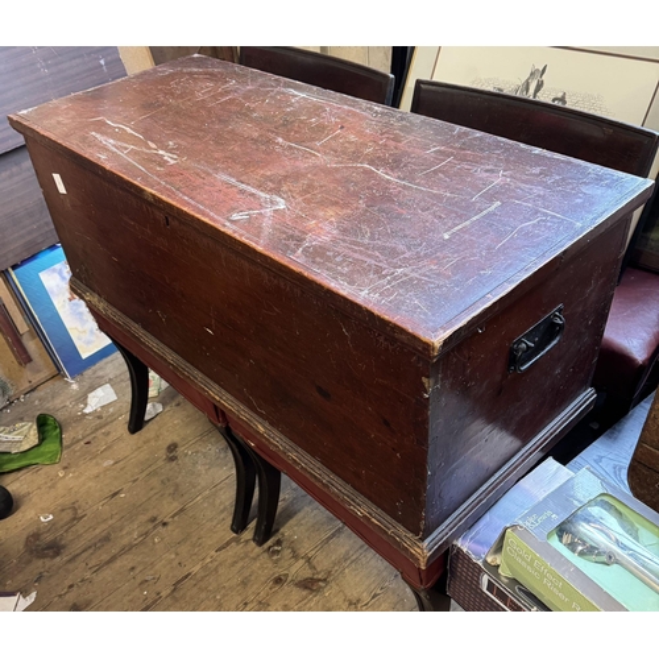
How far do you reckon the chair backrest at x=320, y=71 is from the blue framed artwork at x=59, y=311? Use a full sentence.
The direct distance between the chair backrest at x=320, y=71 and the blue framed artwork at x=59, y=311 works out to 0.81 meters.
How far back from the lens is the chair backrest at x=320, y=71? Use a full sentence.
From the lens, the chair backrest at x=320, y=71 is about 1.86 meters away.
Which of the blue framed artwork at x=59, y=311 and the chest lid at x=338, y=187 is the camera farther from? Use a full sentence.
In terms of distance to the camera, between the blue framed artwork at x=59, y=311 and the chest lid at x=338, y=187 the larger belongs to the blue framed artwork.
